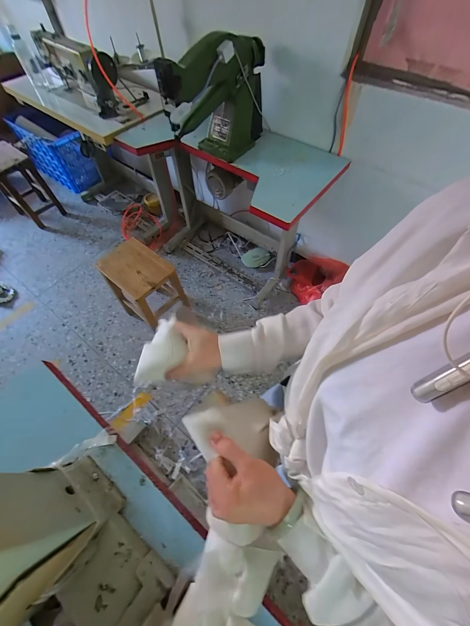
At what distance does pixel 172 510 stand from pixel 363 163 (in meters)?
1.476

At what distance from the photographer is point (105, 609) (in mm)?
405

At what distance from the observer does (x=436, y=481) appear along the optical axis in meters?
0.166

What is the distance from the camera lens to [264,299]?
171.0 centimetres

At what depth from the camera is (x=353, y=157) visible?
115.2 centimetres

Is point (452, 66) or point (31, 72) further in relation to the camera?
point (31, 72)

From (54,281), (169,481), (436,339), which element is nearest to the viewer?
(436,339)

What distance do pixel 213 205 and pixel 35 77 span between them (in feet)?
4.577

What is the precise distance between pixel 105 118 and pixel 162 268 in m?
0.986

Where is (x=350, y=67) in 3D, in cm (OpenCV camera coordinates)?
(40.1, -85.6, 89.3)

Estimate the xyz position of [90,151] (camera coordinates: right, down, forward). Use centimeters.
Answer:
(-94.6, -106.2, 168.3)

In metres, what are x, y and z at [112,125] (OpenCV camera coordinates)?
(-0.686, -1.048, 1.435)

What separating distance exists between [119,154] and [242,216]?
139.8cm

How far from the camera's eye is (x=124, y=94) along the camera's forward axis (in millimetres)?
1536

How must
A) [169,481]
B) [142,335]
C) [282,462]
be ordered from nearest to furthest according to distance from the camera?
[282,462] → [169,481] → [142,335]

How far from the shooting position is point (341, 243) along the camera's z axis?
62.34 inches

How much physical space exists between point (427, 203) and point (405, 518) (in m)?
0.243

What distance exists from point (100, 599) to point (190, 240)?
1923 mm

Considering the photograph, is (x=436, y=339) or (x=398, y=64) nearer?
(x=436, y=339)

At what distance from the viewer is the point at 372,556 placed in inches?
7.48

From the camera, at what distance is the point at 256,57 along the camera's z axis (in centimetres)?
103.0

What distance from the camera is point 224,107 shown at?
1.075m
